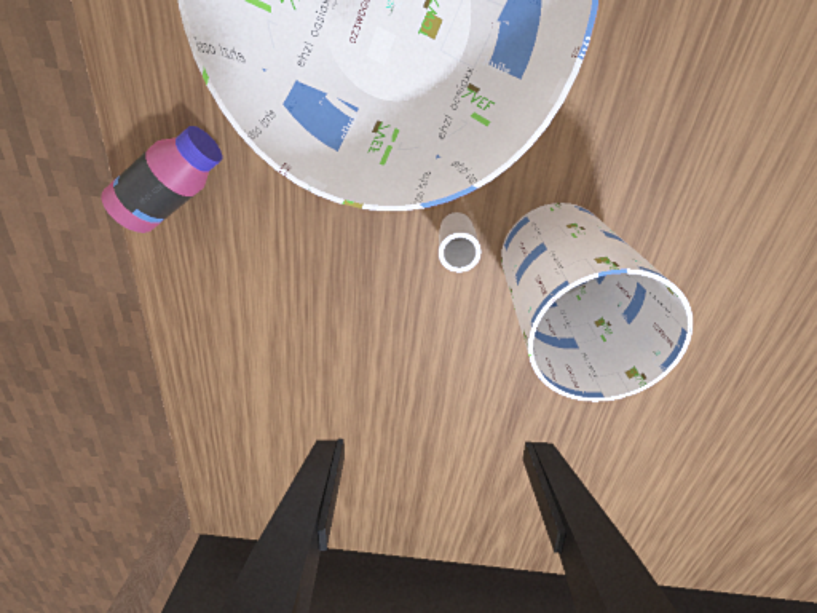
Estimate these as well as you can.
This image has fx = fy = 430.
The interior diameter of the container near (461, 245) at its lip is 0.9 inches.
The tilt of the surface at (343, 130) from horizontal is 50°.
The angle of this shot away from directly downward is 29°.
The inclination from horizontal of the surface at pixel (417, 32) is 0°.
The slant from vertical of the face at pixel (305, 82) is 42°.
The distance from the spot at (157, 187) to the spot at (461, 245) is 9.2 inches.
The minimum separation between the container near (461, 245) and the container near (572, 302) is 1.0 inches.
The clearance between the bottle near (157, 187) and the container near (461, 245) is 6.9 inches.
